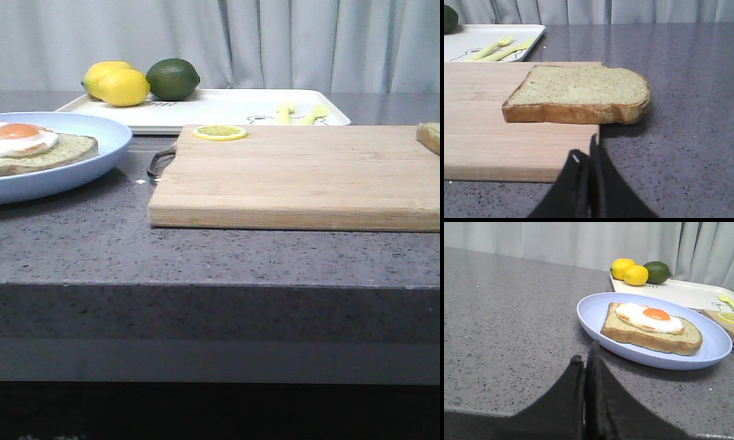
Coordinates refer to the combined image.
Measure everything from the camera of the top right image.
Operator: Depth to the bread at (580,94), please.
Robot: about 297 millimetres
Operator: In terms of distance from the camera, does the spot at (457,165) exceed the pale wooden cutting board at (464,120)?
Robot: no
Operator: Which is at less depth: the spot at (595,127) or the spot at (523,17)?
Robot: the spot at (595,127)
